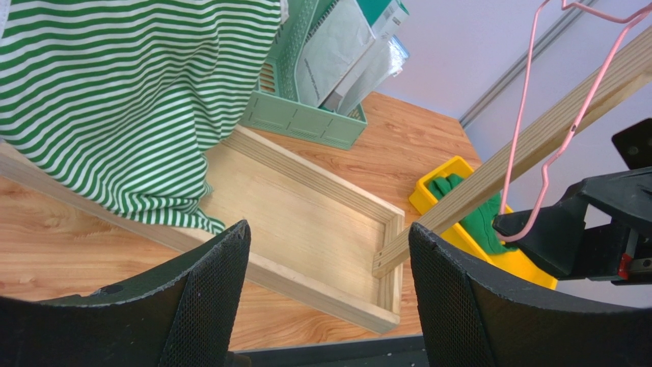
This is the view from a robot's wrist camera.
Which is farther out, the surface at (299, 91) or the surface at (50, 229)? Answer in a sentence.

I think the surface at (299, 91).

Which is farther out, the surface at (224, 318) or the surface at (108, 135)? Answer in a sentence.

I think the surface at (108, 135).

Which is farther out, the surface at (287, 348) or the surface at (216, 334)? Answer in a sentence.

I think the surface at (287, 348).

